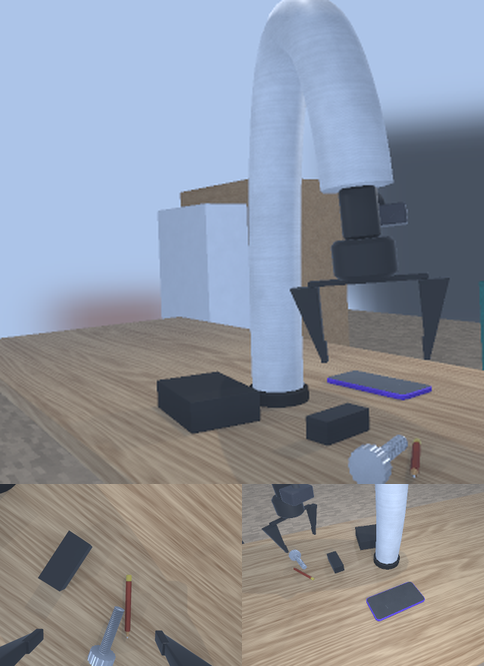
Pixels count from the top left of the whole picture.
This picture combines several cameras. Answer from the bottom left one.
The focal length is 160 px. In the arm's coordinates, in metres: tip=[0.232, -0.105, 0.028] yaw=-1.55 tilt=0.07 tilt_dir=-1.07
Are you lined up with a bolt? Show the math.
Bolt: at (103, 652)
Going straight down, the gripper lands at: (103, 605)
Error right in the picture ≈ 0.001 m
Error up in the picture ≈ -0.059 m
Picture right, in the arm's axes = (cos(yaw), sin(yaw)) = (cos(-1.55), sin(-1.55)) = (0.021, -1.000)
Picture up, in the arm's axes = (-sin(yaw), cos(yaw)) = (1.000, 0.021)
Move = error right · picture right + error up · picture up = 0.001 · (0.021, -1.000) + (-0.059) · (1.000, 0.021) = (-0.059, -0.002) m
Target = tip + move = (0.232, -0.105) + (-0.059, -0.002) = (0.173, -0.107) m
Length of the move = √((-0.059)² + (-0.002)²) = 0.059 m
Lined up (within 0.02 m)? 0.059 ≥ 0.02, so no
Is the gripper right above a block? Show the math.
Block: at (65, 561)
Going straight down, the gripper lands at: (103, 605)
Error right in the picture ≈ -0.051 m
Error up in the picture ≈ 0.066 m
Picture right, in the arm's axes = (cos(yaw), sin(yaw)) = (cos(-1.55), sin(-1.55)) = (0.021, -1.000)
Picture up, in the arm's axes = (-sin(yaw), cos(yaw)) = (1.000, 0.021)
Move = error right · picture right + error up · picture up = -0.051 · (0.021, -1.000) + 0.066 · (1.000, 0.021) = (0.065, 0.052) m
Target = tip + move = (0.232, -0.105) + (0.065, 0.052) = (0.297, -0.053) m
Length of the move = √(0.065² + 0.052²) = 0.083 m
Lined up (within 0.02 m)? 0.083 ≥ 0.02, so no
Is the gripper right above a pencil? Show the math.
Pencil: at (128, 604)
Going straight down, the gripper lands at: (103, 605)
Error right in the picture ≈ 0.037 m
Error up in the picture ≈ 0.004 m
Picture right, in the arm's axes = (cos(yaw), sin(yaw)) = (cos(-1.55), sin(-1.55)) = (0.021, -1.000)
Picture up, in the arm's axes = (-sin(yaw), cos(yaw)) = (1.000, 0.021)
Move = error right · picture right + error up · picture up = 0.037 · (0.021, -1.000) + 0.004 · (1.000, 0.021) = (0.005, -0.037) m
Target = tip + move = (0.232, -0.105) + (0.005, -0.037) = (0.237, -0.142) m
Length of the move = √(0.005² + (-0.037)²) = 0.037 m
Lined up (within 0.02 m)? 0.037 ≥ 0.02, so no
